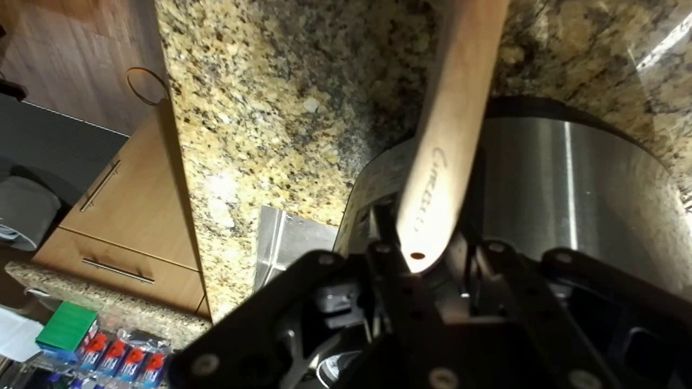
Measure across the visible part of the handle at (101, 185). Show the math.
Real span ~ 20.0 cm
Endpoints: (82, 211), (121, 161)
Span in the image = sqrt((121 - 82)**2 + (211 - 161)**2) = 63 px
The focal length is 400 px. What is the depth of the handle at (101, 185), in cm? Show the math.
Distance = focal length * real span / span in the image = 400 * 20.0 / 63 = 127.0 cm
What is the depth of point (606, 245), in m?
0.194
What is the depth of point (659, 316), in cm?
9.5
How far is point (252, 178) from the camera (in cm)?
44.3
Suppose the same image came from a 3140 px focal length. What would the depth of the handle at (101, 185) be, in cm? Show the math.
Distance = focal length * real span / span in the image = 3140 * 20.0 / 63 = 996.8 cm
